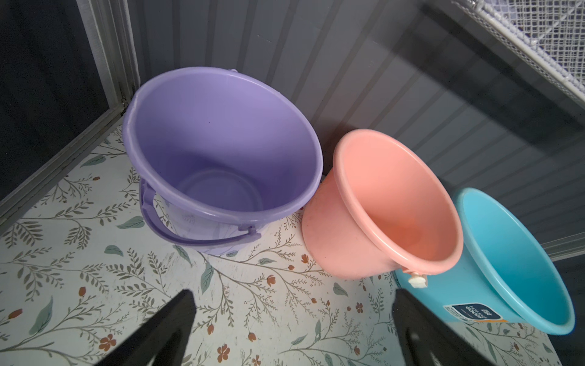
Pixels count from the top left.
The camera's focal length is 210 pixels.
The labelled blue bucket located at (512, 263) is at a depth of 38.7 centimeters.
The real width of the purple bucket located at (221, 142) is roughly 20.0 centimeters.
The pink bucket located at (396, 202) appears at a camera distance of 39.1 centimeters.
